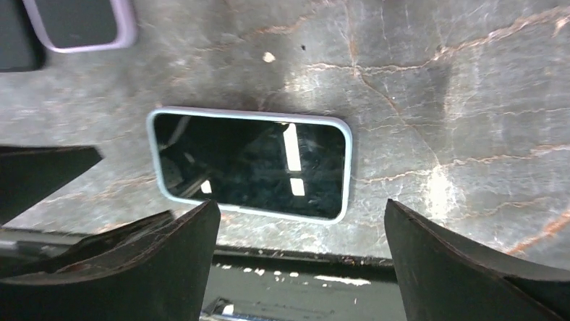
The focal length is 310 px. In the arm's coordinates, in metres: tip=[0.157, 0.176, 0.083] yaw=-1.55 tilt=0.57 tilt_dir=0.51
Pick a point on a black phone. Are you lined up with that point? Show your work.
Black phone: pixel (22, 51)
Going straight down, the gripper lands at: (330, 162)
Gap right in the image ≈ -0.241 m
Gap up in the image ≈ 0.069 m
Image right, in the arm's axes = (cos(yaw), sin(yaw)) = (cos(-1.55), sin(-1.55)) = (0.021, -1.000)
Image up, in the arm's axes = (-sin(yaw), cos(yaw)) = (1.000, 0.021)
Move = gap right × image right + gap up × image up = -0.241 × (0.021, -1.000) + 0.069 × (1.000, 0.021) = (0.064, 0.242) m
Target = tip + move = (0.157, 0.176) + (0.064, 0.242) = (0.221, 0.418) m
Length of the move = √(0.064² + 0.242²) = 0.250 m
Lined up (within 0.02 m)? 0.250 ≥ 0.02, so no
